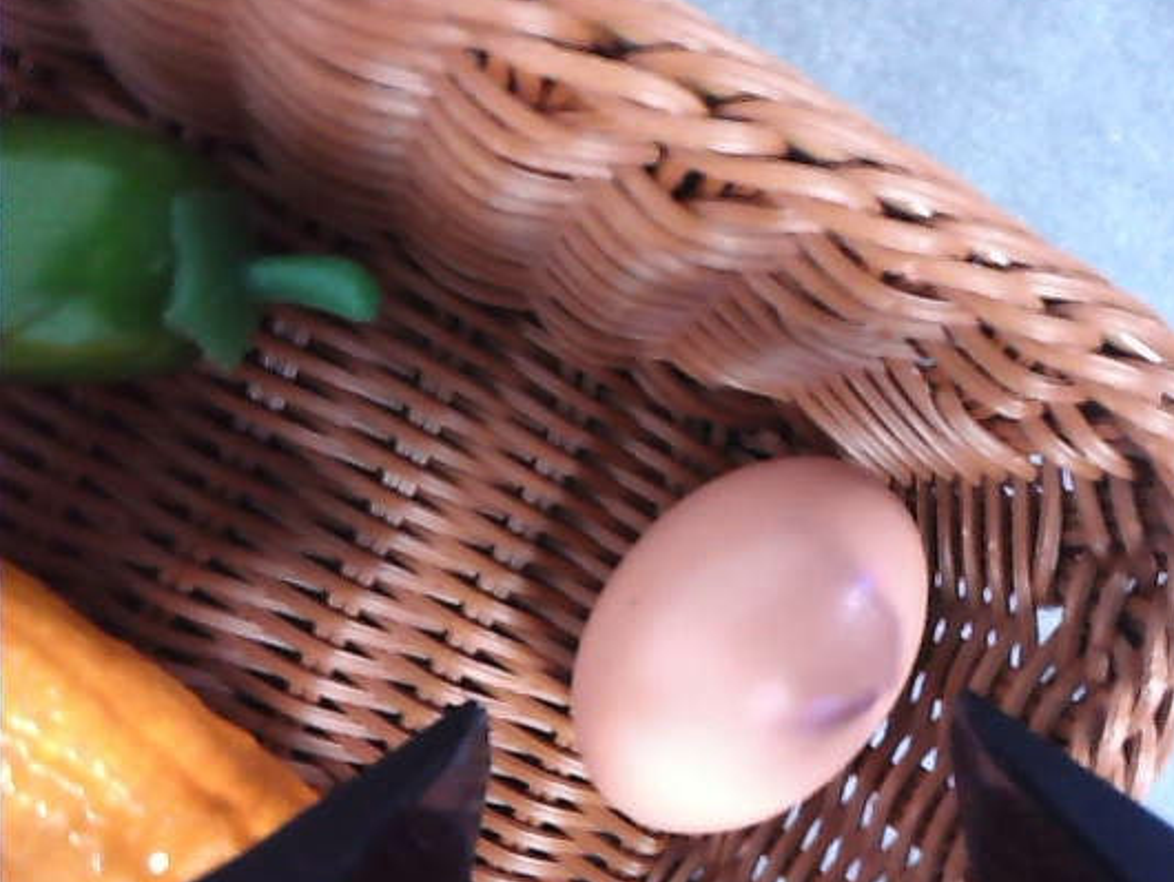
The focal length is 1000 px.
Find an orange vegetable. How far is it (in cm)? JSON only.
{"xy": [131, 814], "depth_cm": 12.3}
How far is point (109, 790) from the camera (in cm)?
12.2
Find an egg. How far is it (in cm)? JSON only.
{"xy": [752, 641], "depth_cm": 13.4}
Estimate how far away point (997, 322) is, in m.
0.112
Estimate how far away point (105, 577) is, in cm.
14.9
